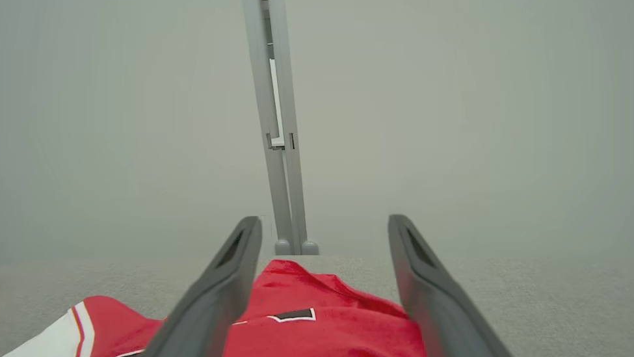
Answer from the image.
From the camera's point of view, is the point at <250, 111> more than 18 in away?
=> yes
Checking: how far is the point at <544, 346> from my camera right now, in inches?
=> 10.8 in
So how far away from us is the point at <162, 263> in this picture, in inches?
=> 18.8 in
